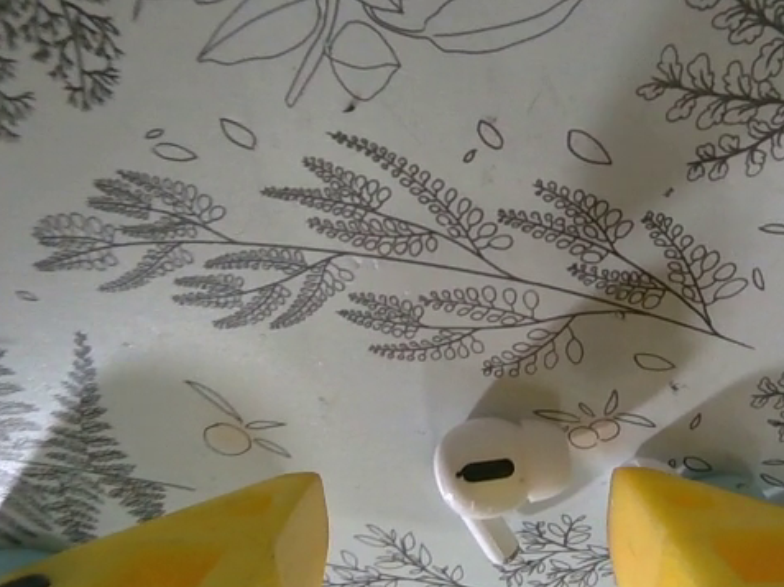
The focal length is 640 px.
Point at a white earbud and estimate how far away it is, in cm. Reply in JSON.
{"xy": [497, 466], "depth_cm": 10.1}
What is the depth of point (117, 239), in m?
0.098
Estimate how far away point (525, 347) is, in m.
0.101
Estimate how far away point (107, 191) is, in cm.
9.4
